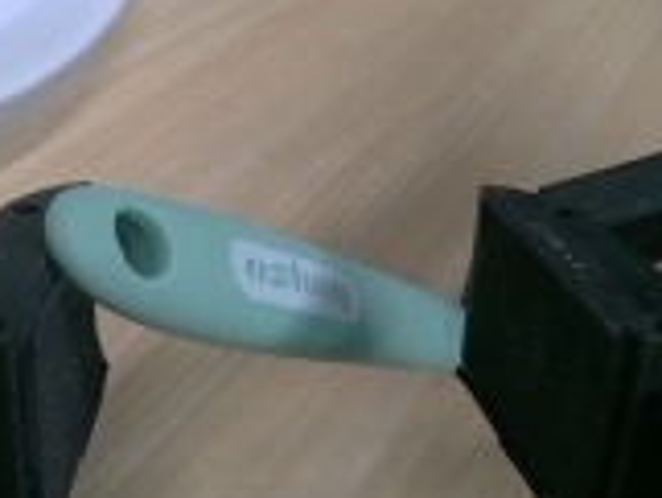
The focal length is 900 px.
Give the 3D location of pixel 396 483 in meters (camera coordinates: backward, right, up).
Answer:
(-0.166, 0.012, -0.043)

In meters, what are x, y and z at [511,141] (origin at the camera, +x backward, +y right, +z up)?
(-0.255, 0.049, 0.030)

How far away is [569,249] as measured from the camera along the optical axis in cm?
9.7

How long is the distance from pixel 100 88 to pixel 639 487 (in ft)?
0.411

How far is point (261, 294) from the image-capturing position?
0.092 metres

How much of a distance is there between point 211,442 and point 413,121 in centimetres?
11.4

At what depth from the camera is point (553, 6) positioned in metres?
0.320

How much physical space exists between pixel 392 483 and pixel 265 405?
0.095ft

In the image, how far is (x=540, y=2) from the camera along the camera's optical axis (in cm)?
31.5

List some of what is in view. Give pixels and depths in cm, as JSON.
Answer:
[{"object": "mint handle", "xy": [261, 277], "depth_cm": 9.3}]

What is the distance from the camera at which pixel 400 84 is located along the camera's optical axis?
9.31 inches

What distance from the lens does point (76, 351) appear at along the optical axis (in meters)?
0.090

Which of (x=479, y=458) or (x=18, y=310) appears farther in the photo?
(x=479, y=458)

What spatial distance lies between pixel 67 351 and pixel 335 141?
12.8cm

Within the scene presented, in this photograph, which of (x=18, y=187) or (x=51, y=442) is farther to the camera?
(x=18, y=187)

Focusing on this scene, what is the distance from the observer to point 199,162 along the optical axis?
0.178m

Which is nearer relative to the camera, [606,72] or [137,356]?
[137,356]

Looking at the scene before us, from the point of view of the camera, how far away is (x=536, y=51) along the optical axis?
0.294 meters
